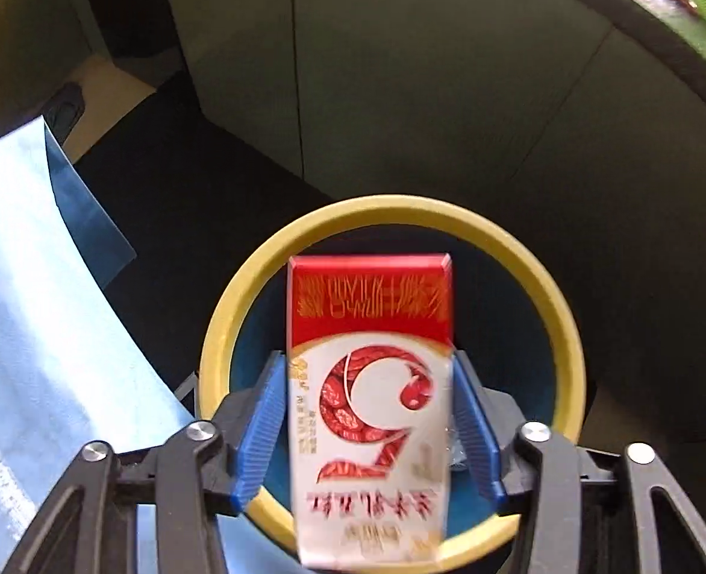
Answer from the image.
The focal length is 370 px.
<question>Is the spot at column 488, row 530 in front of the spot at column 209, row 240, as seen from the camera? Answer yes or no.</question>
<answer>Yes</answer>
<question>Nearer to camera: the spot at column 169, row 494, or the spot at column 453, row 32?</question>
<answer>spot at column 169, row 494</answer>
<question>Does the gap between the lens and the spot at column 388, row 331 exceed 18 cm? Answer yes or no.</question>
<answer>No</answer>
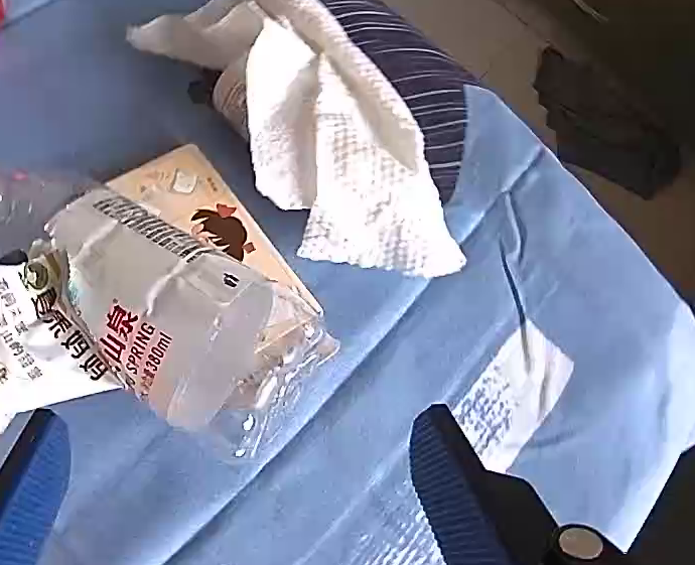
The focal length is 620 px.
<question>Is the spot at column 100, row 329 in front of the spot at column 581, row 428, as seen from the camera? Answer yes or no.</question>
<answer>Yes</answer>
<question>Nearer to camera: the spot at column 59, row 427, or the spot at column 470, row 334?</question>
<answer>spot at column 59, row 427</answer>
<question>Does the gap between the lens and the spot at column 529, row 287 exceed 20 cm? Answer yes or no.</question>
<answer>Yes</answer>
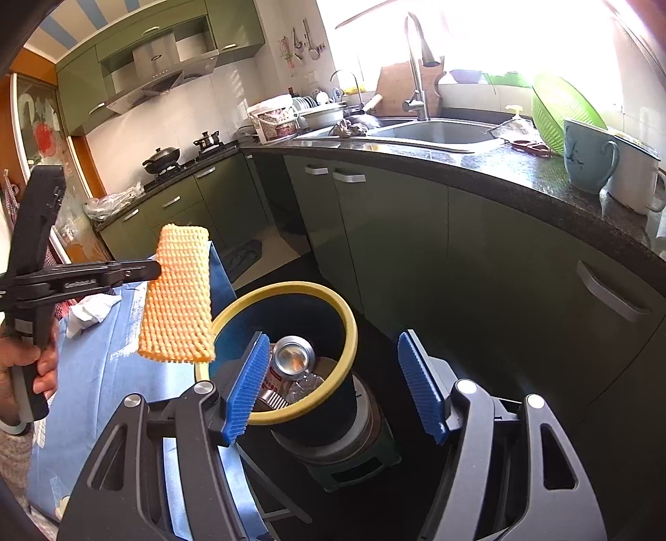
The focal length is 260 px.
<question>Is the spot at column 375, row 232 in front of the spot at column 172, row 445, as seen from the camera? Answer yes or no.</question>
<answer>No</answer>
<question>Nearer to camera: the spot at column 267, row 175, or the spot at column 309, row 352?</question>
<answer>spot at column 309, row 352</answer>
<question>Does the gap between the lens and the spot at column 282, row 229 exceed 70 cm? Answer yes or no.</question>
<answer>Yes</answer>
